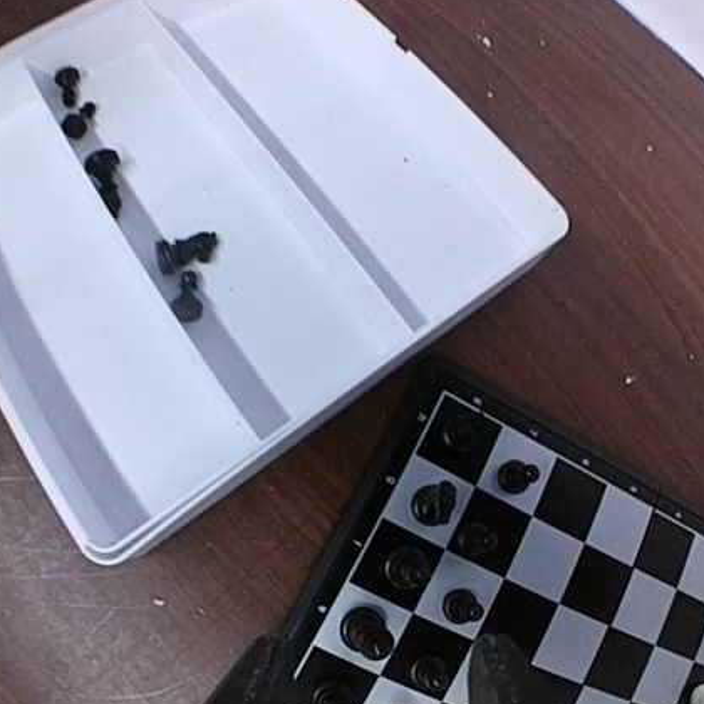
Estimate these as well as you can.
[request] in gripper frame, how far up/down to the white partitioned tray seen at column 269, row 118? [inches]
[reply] Up by 3.7 inches
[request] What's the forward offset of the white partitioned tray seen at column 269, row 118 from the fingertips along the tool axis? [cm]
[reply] 26.9 centimetres
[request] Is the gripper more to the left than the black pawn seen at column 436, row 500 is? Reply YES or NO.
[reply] YES
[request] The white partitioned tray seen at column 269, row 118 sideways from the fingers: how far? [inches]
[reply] Left by 2.4 inches
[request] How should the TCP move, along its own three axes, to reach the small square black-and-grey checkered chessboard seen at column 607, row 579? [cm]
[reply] Right by 11.2 centimetres, then down by 10.9 centimetres, then forward by 12.1 centimetres
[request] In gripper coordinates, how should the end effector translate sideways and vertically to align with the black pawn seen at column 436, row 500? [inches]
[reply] Right by 0.9 inches, then down by 2.0 inches
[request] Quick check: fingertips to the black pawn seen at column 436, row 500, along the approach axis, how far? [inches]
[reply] 4.6 inches
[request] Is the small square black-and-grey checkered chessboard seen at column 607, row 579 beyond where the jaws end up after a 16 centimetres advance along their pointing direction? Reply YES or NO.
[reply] NO
